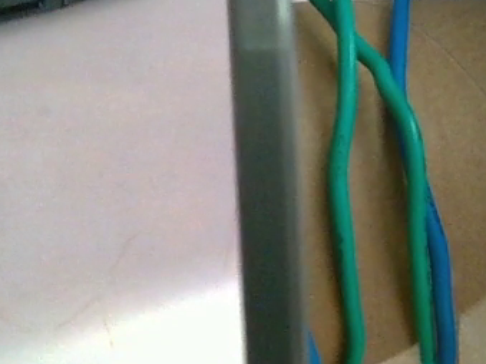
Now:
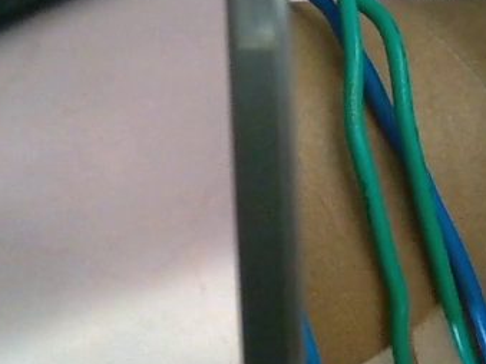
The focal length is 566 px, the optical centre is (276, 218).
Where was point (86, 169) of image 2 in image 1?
[0, 205]
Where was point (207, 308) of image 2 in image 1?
out of view
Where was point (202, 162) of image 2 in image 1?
[127, 208]
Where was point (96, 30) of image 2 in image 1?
[30, 56]
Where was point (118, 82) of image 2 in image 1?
[47, 114]
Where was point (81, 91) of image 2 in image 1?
[4, 118]
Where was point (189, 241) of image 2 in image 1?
[104, 292]
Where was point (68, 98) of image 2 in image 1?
out of view
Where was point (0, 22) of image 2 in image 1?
out of view
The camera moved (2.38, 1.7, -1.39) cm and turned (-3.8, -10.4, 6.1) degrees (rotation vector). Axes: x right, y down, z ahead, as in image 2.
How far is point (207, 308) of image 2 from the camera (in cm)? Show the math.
Same point in image 1: out of view, so can't triangulate
Estimated depth ≈ 44.5 cm
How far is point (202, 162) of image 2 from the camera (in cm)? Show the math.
Same point in image 1: (127, 208)
Lens distortion: small
Corrected for the turn = (127, 208) rotated by (3.8, 10.4, -6.1) degrees = (230, 181)
Disparity in x = 230 - 202 = 28 px
Pixels from centre = 230 - 276 = -46 px
Depth = (focal length * move right - pixels from centre * move ahead) / disparity = (566 * 2.38 - (-46) * (-1.39)) / 28 = (1347.08 - 63.94) / 28 = 1283.14 / 28 = 45.8 cm
